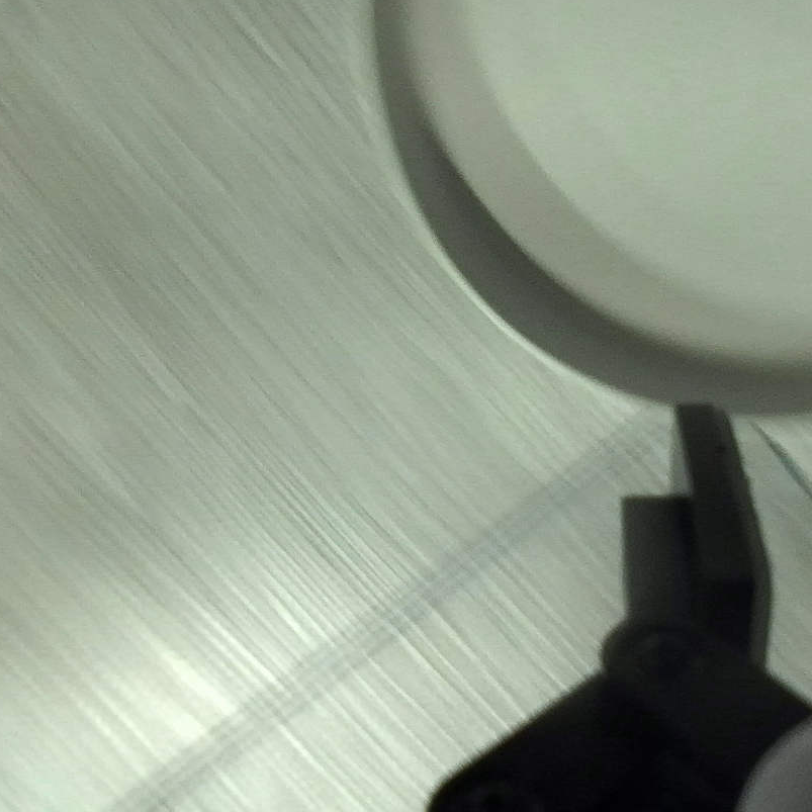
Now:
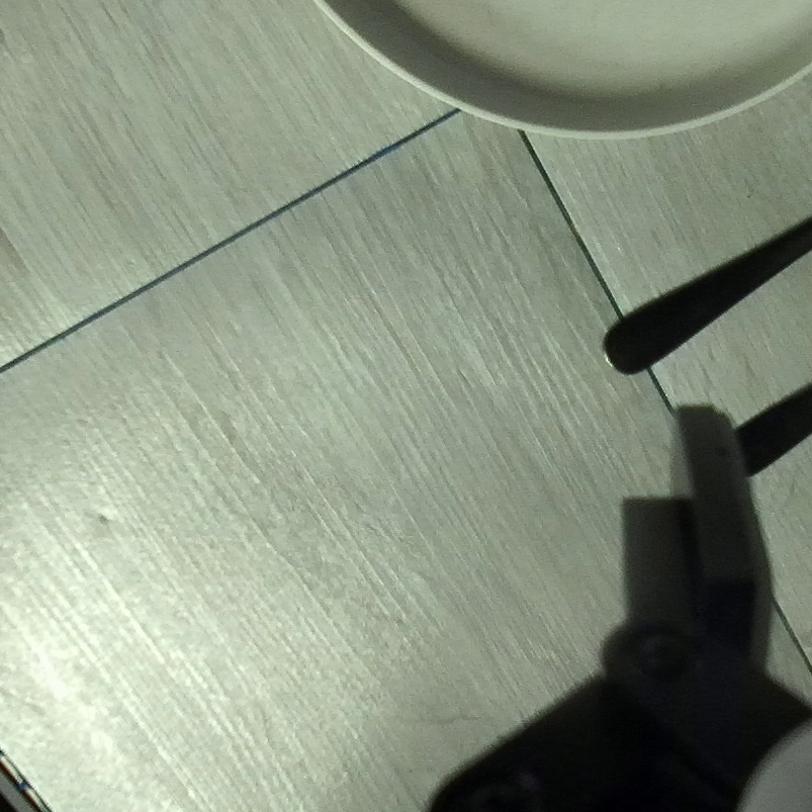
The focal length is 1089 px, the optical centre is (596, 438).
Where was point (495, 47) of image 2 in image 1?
[709, 331]
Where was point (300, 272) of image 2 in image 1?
[530, 592]
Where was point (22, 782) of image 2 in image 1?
out of view
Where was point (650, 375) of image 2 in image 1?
out of view
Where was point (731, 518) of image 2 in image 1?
on the gripper
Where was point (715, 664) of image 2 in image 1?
on the gripper
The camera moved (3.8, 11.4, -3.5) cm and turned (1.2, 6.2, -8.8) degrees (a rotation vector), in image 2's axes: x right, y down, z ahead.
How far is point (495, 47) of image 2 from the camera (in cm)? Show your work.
In image 1: (709, 331)
Lens distortion: small
Without the rotation = (709, 331) rotated by (-1.2, -6.2, 8.8) degrees = (604, 364)
Parallax in y = 364 - 47 = 317 px
Pixels from centre = 364 - 438 = -74 px
Depth = (focal length * move down - pixels from centre * move ahead) / parallax = (1089 * 11.4 - (-74) * (-3.5)) / 317 = (12414.6 - 259) / 317 = 12155.6 / 317 = 38.3 cm
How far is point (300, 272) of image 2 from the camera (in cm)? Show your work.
In image 1: (530, 592)
Lens distortion: small
Without the rotation = (530, 592) rotated by (-1.2, -6.2, 8.8) degrees = (385, 596)
Parallax in y = 596 - 272 = 324 px
Pixels from centre = 596 - 438 = 158 px
Depth = (focal length * move down - pixels from centre * move ahead) / parallax = (1089 * 11.4 - 158 * (-3.5)) / 324 = (12414.6 - (-553)) / 324 = 12967.6 / 324 = 40.0 cm
